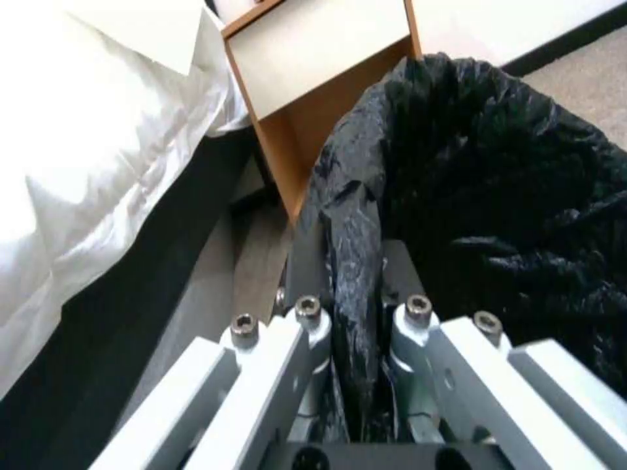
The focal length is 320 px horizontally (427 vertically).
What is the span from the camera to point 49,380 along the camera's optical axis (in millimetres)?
302

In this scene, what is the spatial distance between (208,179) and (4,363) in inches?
18.35

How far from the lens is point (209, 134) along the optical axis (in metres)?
0.713

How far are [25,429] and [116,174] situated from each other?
0.678 feet

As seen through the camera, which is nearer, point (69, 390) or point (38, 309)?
point (38, 309)

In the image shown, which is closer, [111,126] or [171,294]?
[111,126]

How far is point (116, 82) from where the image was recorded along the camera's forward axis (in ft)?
1.324

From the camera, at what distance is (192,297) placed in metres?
0.553

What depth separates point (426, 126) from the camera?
17.7 cm

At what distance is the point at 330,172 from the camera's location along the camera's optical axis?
0.440 feet

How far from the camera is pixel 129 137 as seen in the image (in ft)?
1.335

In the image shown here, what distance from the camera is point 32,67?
301 millimetres

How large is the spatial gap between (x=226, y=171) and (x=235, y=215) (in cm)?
45.6

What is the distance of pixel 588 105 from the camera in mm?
730

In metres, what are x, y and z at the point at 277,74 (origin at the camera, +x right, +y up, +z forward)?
(-0.080, 0.270, 0.717)

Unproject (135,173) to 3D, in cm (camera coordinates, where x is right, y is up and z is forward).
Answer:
(-23.1, 5.8, 41.1)

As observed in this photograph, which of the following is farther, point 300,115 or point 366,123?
point 300,115

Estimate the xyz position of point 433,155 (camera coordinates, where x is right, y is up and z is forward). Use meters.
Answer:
(0.073, 0.035, 0.192)

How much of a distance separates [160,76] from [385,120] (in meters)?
0.442

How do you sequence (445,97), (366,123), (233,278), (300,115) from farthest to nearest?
(300,115), (233,278), (445,97), (366,123)

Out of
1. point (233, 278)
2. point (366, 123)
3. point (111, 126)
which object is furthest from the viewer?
point (233, 278)

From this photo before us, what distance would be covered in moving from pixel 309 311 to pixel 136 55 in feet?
1.545

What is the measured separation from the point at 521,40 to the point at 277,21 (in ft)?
2.464
